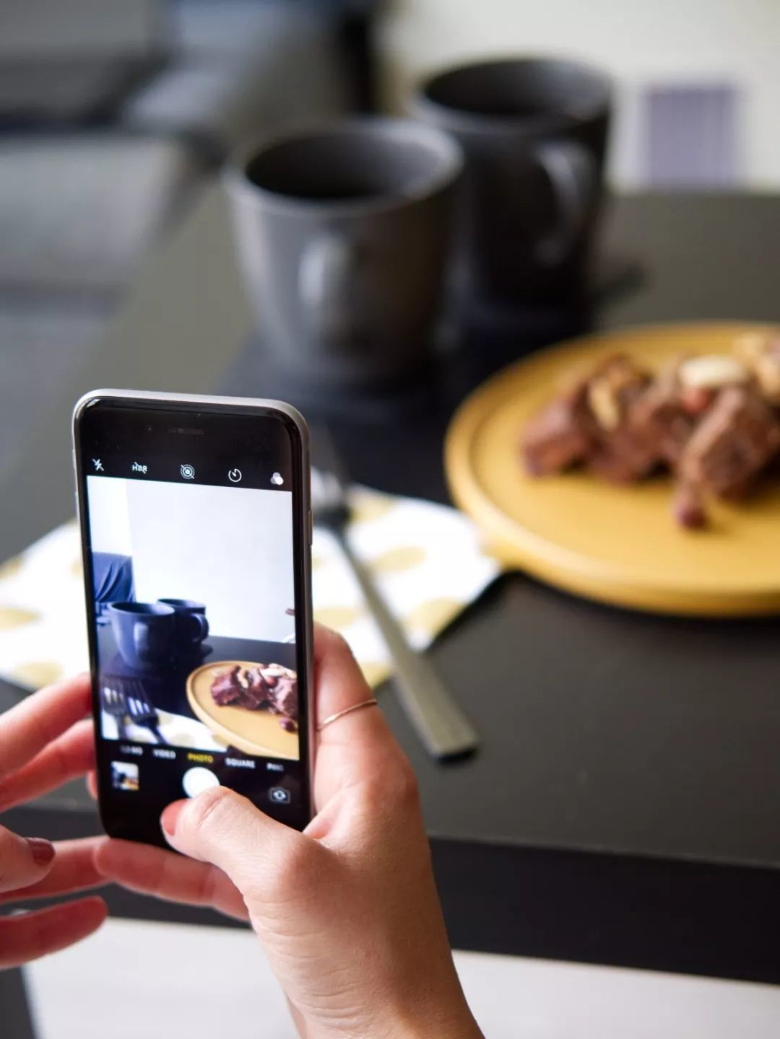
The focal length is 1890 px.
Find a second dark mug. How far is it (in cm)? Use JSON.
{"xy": [347, 247], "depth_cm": 75.6}
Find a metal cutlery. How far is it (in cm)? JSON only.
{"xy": [408, 662], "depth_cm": 64.2}
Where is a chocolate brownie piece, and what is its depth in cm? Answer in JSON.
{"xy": [559, 433], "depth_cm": 72.7}
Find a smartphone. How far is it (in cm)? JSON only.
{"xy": [195, 602], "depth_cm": 55.3}
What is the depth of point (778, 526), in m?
0.699
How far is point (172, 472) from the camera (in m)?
0.542
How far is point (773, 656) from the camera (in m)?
0.642
